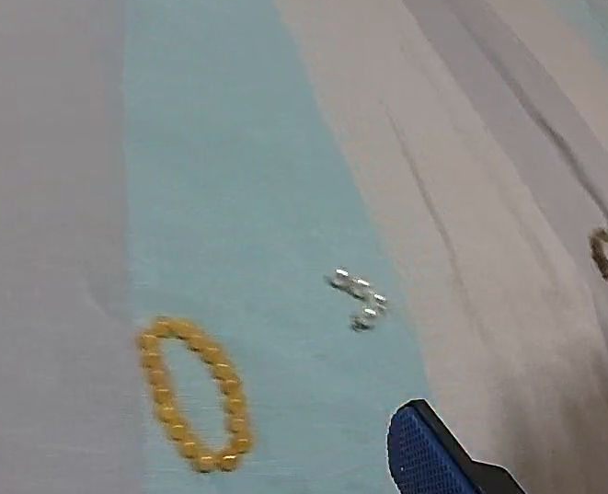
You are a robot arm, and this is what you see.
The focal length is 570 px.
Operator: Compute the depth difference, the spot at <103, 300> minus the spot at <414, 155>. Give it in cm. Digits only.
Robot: -12.5
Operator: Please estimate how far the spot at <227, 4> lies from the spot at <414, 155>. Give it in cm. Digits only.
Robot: 23.5
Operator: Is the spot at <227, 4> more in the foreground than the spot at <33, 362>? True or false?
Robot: false
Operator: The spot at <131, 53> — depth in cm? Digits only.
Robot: 41.4
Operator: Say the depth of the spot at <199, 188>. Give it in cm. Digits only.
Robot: 33.5
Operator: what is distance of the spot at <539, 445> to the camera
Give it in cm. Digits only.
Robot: 27.6
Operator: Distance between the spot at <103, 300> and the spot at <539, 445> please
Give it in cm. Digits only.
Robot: 24.6
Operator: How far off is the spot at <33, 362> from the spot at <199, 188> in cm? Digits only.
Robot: 14.5
